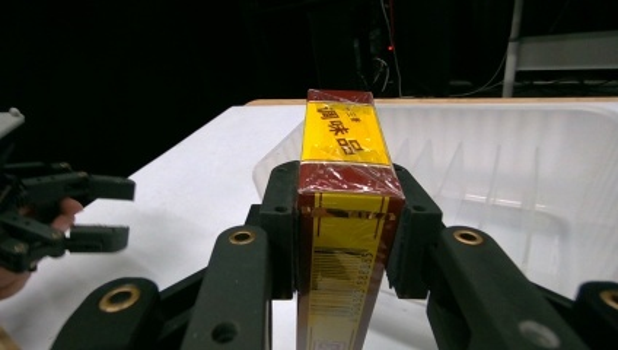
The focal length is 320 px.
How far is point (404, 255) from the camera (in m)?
0.079
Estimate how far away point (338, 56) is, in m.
1.571
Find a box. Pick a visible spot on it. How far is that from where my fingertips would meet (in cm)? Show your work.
Where the fingertips would meet: pixel (333, 193), depth ~ 11.2 cm
Box: pixel (350, 194), depth ~ 7.5 cm
Forward = object depth - fingertip depth = 7.5 - 11.2 = -3.7 cm
Right of the fingertips ~ 0.1 cm
Down from the fingertips ~ -0.2 cm
Straight-line distance = sqrt(forward**2 + right**2 + down**2) = sqrt((-3.7)**2 + 0.1**2 + (-0.2)**2) = 3.7 cm
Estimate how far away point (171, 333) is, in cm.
6.0
